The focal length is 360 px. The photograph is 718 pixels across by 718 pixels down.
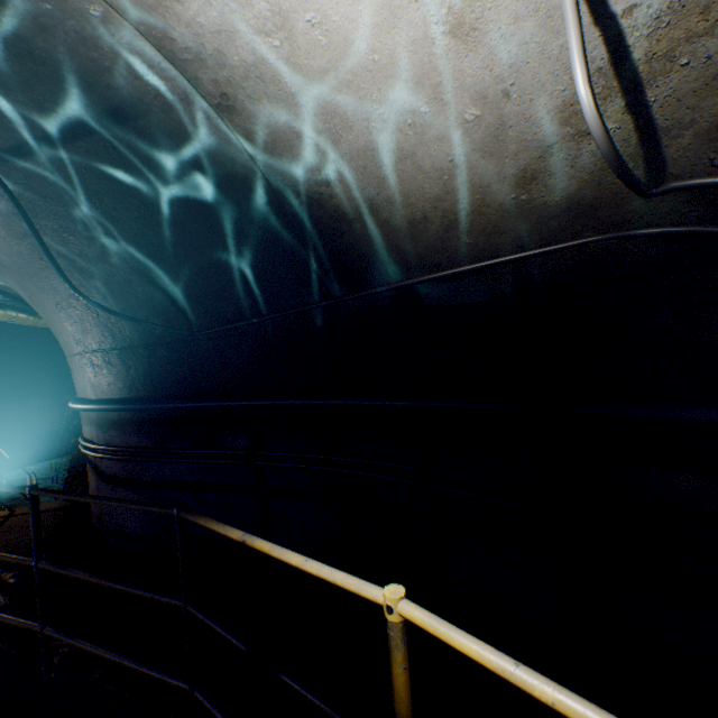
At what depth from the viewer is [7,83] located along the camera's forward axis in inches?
85.4

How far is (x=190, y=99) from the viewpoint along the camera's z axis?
7.03 feet

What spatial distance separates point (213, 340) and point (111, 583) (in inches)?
78.0

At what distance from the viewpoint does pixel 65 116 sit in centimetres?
233

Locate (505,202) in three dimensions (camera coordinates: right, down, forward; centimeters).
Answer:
(76, -81, 186)

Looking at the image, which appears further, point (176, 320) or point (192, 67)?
point (176, 320)

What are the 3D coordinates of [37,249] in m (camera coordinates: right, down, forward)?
(-3.05, -1.04, 3.41)

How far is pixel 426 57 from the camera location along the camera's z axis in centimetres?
162

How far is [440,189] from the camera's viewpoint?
1.99 metres

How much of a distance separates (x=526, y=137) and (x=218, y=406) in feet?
10.2

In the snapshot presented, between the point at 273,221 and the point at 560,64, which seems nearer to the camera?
the point at 560,64

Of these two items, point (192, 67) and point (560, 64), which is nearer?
point (560, 64)

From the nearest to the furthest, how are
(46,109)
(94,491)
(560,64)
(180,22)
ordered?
(560,64) < (180,22) < (46,109) < (94,491)

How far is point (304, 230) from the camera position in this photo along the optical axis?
2615 mm

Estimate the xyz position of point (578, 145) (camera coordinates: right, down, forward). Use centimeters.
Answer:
(95, -93, 156)

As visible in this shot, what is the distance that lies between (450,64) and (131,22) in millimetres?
1627

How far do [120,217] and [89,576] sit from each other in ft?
8.72

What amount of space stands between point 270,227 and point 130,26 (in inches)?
48.2

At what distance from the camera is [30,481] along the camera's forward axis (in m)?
6.75

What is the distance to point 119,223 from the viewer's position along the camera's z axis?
3.04 m

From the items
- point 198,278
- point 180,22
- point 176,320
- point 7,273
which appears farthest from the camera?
point 7,273

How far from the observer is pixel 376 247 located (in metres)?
2.39

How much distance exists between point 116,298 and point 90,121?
1.66 metres
